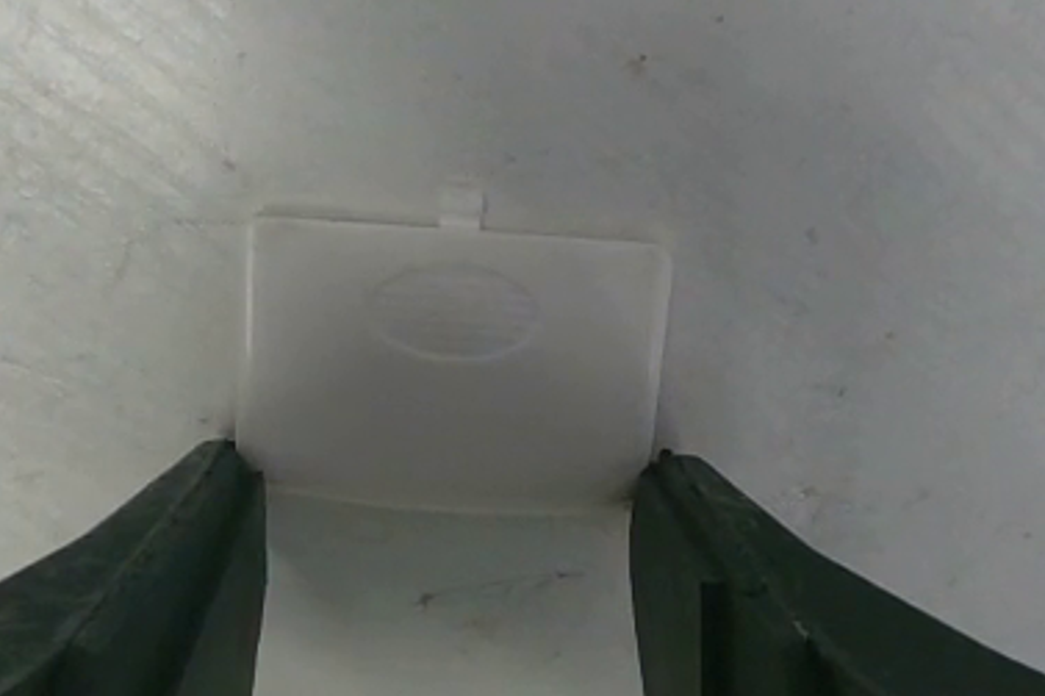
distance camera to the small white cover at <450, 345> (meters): 0.141
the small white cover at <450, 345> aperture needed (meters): 0.049
